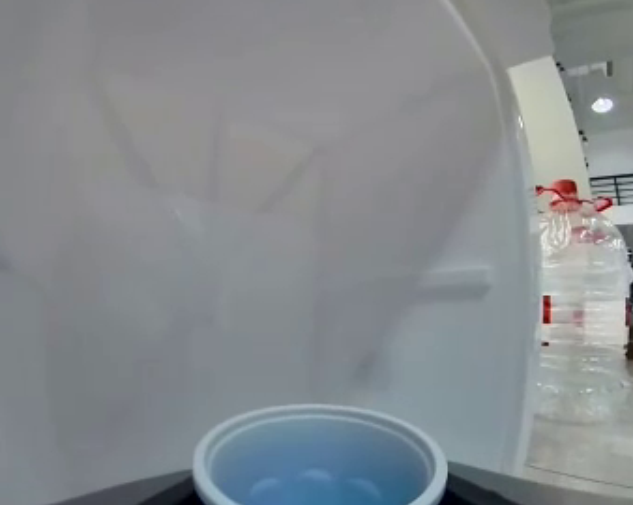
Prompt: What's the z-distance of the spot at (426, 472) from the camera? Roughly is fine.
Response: It's roughly 57 millimeters from the lens.

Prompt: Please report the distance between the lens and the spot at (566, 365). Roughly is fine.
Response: Its depth is about 401 millimeters.

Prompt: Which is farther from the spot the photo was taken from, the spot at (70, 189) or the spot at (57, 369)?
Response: The more distant is the spot at (70, 189).

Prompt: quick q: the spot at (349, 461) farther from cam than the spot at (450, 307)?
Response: Nope

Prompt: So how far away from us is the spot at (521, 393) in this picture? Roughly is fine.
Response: 123 millimeters, roughly.

